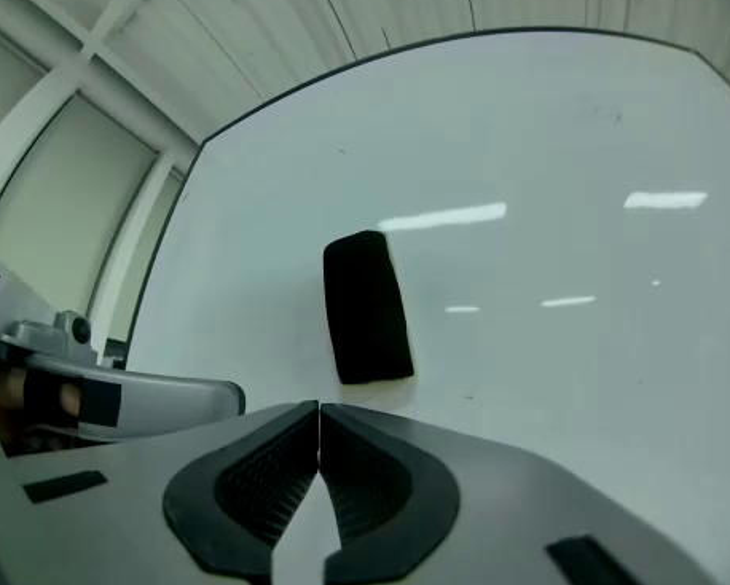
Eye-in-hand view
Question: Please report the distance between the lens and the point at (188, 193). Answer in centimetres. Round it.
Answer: Around 39 cm.

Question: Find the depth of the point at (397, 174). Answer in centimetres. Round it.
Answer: Somewhere near 23 cm.

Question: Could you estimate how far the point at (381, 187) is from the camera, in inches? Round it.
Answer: Somewhere near 9 in.

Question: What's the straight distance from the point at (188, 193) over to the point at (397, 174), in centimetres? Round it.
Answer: ~44 cm

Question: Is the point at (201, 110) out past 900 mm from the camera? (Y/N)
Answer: Y

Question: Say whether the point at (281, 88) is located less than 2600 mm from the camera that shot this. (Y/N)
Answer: Y

